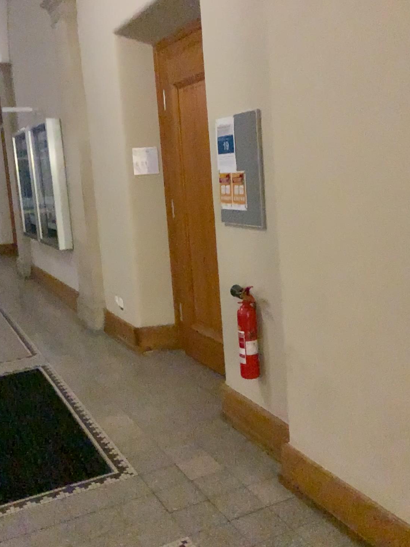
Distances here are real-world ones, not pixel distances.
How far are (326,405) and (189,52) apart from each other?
285cm

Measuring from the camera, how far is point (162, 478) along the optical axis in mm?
3003

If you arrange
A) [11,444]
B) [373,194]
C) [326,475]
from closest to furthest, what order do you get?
[373,194] < [326,475] < [11,444]

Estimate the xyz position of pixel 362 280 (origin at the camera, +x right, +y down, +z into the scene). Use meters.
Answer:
(0.59, 0.03, 2.23)

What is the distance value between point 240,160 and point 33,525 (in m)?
2.00

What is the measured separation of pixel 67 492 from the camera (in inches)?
116

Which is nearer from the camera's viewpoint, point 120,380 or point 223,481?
point 223,481

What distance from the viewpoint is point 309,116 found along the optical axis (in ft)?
7.76

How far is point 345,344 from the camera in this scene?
7.81 feet

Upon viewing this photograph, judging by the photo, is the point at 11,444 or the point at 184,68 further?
the point at 184,68

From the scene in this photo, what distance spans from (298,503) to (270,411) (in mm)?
594

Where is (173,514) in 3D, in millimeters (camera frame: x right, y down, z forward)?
(-143, 1072, 2693)

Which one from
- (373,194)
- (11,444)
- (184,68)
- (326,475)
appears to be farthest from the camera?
(184,68)

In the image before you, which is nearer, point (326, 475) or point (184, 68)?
point (326, 475)

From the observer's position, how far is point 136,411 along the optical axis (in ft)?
12.5

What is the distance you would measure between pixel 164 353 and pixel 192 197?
1336 mm

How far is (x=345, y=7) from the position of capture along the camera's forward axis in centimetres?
207

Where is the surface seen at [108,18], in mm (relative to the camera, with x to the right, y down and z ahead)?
(-770, -2040, 4633)

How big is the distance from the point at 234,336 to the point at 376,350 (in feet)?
3.66

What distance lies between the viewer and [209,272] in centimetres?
438

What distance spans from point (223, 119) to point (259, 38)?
0.54 metres

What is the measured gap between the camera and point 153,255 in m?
4.93

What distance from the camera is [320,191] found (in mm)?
2377
